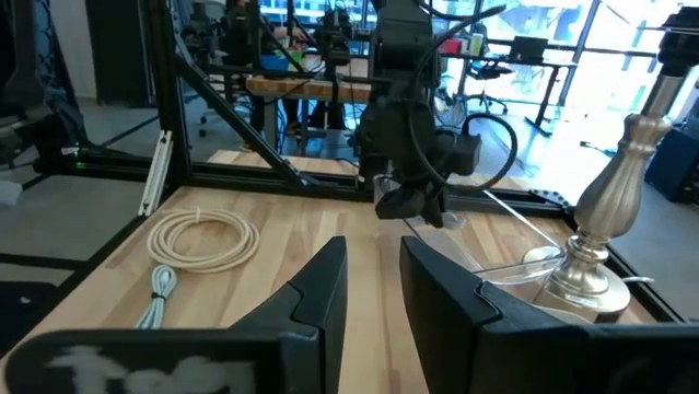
**what depth is pixel 666,153 at
No need to be exact.**
9 feet

**Any idea how far pixel 625,43 is from pixel 463,61? No need to be exact.**
6 feet

**pixel 625,43 or pixel 309,192 nearer to camera**
pixel 309,192

**So is pixel 463,61 further from the camera than 23 feet, would you say? Return a boolean.**
false

**Pixel 482,349 further away than pixel 130,321? Return a boolean.**
false

**How far off is pixel 132,60 from whoever took this picture? No need to be exact.**
11 feet

